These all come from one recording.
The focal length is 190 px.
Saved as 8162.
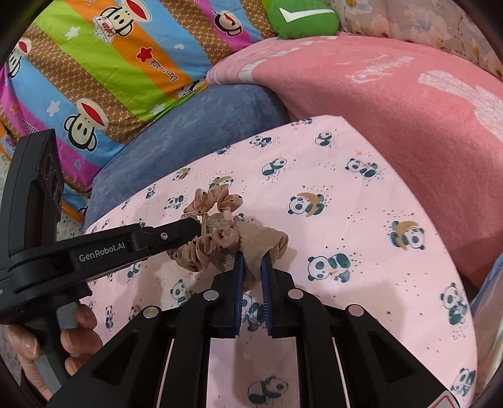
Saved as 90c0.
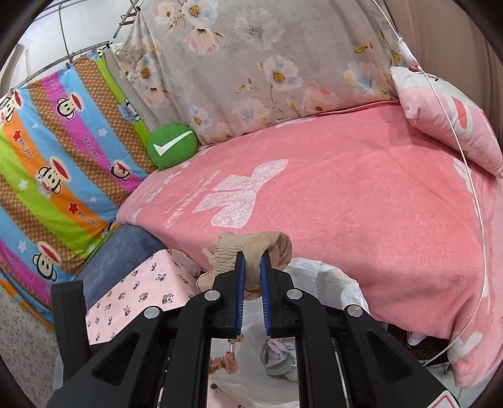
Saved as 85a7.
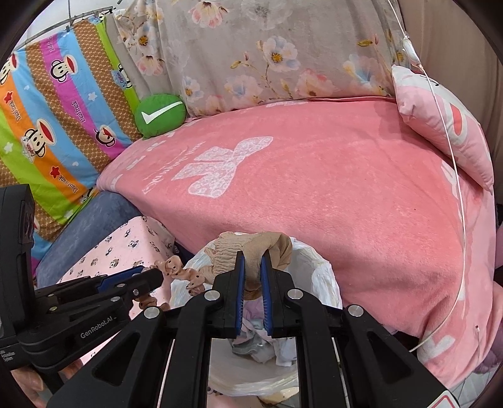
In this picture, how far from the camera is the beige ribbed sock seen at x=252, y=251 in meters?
0.115
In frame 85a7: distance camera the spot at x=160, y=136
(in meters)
0.970
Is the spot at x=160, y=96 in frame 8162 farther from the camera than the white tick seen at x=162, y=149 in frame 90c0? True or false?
false
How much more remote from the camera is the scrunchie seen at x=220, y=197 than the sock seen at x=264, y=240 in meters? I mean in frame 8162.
0.029
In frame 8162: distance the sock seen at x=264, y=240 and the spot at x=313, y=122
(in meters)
0.220
